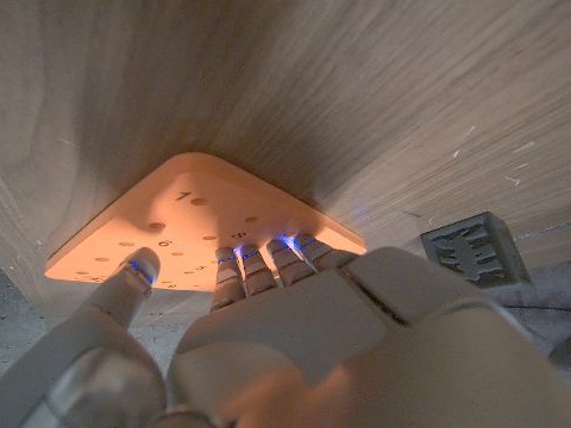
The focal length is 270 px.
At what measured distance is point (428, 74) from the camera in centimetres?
7.2

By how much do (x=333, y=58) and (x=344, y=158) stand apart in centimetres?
3.5

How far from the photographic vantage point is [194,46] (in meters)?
0.057

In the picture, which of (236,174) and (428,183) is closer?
(236,174)

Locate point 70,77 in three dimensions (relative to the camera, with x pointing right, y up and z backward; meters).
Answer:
(-0.051, 0.029, -0.058)

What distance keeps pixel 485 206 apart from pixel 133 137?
0.491 ft

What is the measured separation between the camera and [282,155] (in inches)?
3.50

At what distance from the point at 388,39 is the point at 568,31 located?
40mm

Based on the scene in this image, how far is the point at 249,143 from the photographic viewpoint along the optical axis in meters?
0.082

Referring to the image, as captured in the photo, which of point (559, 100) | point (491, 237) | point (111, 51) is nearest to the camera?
point (111, 51)

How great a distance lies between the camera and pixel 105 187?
0.091m

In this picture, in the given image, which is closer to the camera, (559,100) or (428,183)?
(559,100)

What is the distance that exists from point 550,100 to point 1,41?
13.7cm

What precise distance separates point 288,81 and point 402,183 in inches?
2.58

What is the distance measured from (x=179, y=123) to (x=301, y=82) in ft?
0.114

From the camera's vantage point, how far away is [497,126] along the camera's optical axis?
91mm

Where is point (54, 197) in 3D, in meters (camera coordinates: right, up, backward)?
(-0.088, 0.006, -0.092)

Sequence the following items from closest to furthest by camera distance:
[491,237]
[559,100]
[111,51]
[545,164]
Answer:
1. [111,51]
2. [559,100]
3. [545,164]
4. [491,237]

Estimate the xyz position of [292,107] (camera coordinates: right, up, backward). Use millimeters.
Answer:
(1, 27, -74)

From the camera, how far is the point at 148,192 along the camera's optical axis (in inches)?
3.40

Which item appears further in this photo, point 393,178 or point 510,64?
point 393,178

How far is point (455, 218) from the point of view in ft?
0.464

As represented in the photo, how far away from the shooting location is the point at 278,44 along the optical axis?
0.060 meters
